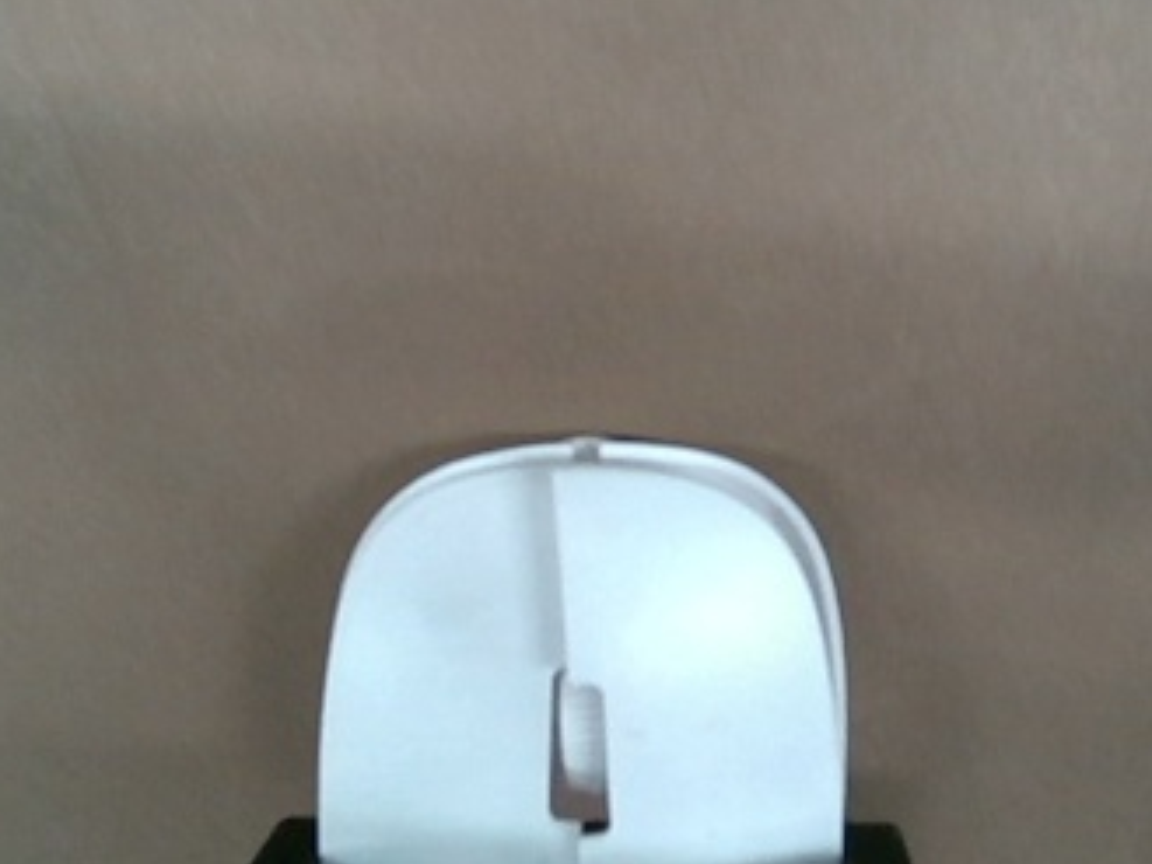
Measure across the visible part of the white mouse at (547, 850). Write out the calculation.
Real span ≈ 5.6 cm
Opposite edges: (320, 850), (838, 850)
Span in pixels = 838 - 320 = 518 px
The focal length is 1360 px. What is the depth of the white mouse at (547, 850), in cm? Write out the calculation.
Depth = focal length * real span / span in pixels = 1360 * 5.6 / 518 = 14.7 cm
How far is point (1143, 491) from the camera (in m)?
0.155
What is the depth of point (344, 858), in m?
0.147
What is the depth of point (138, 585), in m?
0.156
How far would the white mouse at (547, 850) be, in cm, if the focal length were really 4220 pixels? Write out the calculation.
Depth = focal length * real span / span in pixels = 4220 * 5.6 / 518 = 45.6 cm
